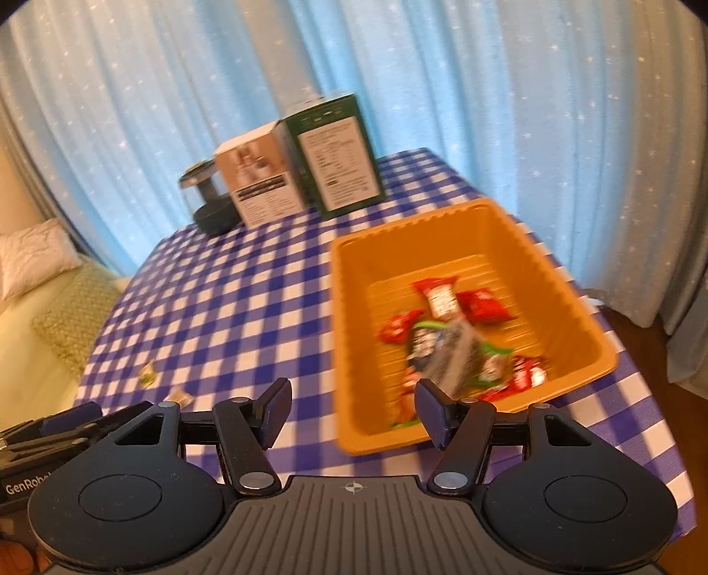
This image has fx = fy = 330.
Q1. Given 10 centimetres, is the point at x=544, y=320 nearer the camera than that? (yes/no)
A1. No

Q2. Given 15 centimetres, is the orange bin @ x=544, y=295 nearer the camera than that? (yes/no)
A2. No

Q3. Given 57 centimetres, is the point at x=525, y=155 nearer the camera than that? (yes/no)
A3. No

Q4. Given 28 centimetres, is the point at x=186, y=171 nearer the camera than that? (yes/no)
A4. No

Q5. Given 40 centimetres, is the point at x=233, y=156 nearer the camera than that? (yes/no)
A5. No

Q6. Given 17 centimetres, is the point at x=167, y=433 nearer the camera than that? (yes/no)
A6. Yes

